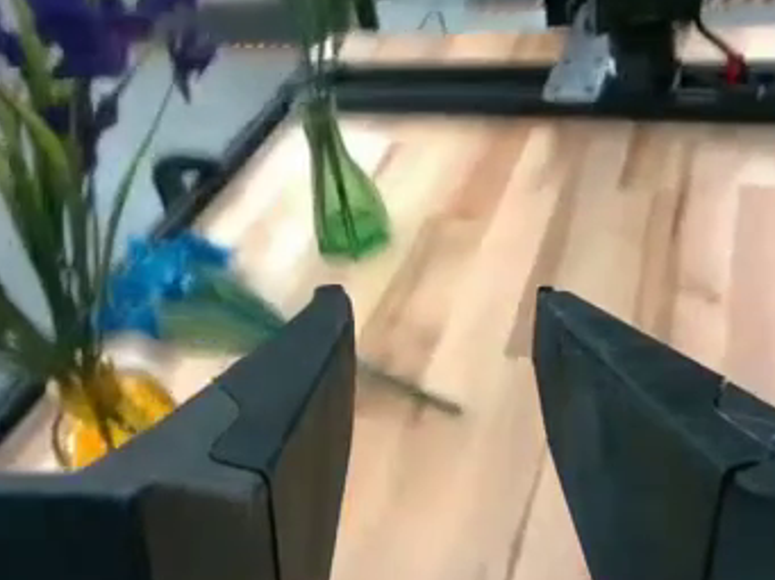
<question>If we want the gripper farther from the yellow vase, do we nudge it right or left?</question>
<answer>right</answer>
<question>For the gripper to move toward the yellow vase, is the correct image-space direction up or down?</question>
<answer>down</answer>
